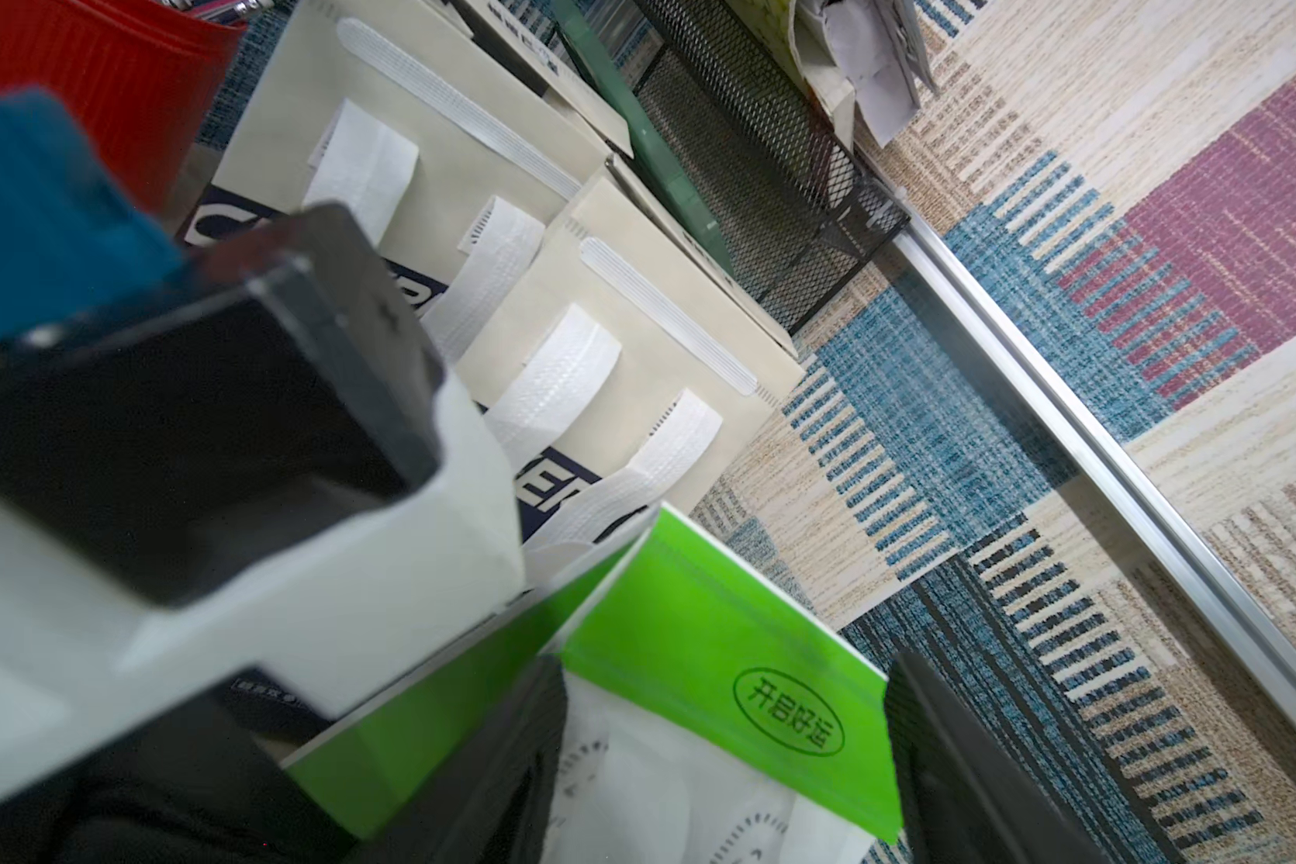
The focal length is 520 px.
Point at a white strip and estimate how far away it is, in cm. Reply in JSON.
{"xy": [596, 254], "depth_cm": 19.3}
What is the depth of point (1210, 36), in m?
0.380
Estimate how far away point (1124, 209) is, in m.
0.405
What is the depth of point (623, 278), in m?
0.200
